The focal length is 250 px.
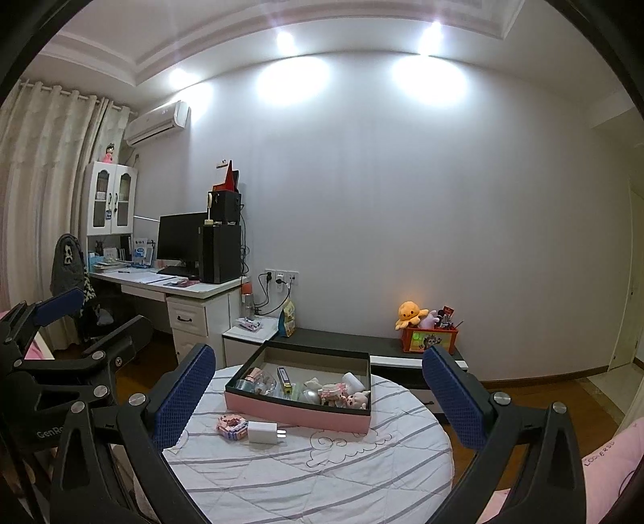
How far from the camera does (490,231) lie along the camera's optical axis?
1.326 m

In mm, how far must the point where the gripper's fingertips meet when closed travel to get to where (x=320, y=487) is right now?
292

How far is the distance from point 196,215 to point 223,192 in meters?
0.365

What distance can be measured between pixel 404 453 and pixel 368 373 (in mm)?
219

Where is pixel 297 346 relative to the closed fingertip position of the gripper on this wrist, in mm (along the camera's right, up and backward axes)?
(-52, -146, -497)

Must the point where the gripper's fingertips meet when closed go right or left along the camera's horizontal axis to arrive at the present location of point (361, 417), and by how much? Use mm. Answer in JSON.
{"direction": "right", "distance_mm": 77}

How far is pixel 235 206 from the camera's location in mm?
1522

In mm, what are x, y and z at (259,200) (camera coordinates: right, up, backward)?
(-400, 520, -1638)

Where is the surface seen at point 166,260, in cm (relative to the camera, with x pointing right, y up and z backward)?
(-127.4, 13.5, -183.7)

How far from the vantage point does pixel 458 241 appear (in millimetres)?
1388

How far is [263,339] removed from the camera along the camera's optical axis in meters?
1.390

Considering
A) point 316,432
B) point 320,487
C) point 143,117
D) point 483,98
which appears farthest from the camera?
point 143,117

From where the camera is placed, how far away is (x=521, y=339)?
134.2 cm

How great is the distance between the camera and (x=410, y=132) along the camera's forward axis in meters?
1.356

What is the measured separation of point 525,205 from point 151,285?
255.1 cm

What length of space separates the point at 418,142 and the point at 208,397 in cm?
170.6

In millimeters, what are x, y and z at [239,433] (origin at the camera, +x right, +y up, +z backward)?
(-130, -264, -343)

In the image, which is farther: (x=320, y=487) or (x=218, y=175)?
(x=218, y=175)

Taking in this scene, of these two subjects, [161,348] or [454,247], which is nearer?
[454,247]

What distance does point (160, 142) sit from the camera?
5.884 feet

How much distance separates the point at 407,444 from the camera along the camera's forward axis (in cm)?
33.9

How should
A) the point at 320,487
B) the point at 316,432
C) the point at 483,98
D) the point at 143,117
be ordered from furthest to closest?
the point at 143,117
the point at 483,98
the point at 316,432
the point at 320,487

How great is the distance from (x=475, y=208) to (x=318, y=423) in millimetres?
1558

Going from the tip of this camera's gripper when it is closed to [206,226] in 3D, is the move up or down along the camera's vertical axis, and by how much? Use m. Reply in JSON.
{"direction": "up", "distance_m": 0.335}

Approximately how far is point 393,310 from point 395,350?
0.280 metres

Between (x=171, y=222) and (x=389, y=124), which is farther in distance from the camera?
(x=171, y=222)

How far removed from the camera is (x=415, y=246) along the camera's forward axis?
145.7 centimetres
